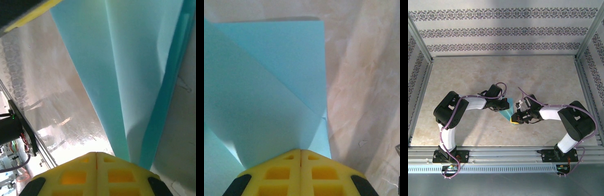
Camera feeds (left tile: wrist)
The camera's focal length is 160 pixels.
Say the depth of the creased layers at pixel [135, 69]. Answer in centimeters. 7.7 cm.
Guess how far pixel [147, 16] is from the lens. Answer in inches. 2.5 in.
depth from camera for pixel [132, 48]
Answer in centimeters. 7.5 cm.
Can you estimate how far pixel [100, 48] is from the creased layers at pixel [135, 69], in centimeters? 2.8 cm.
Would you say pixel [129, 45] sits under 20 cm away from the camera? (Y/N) Y.
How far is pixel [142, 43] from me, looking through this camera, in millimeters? 70 mm.
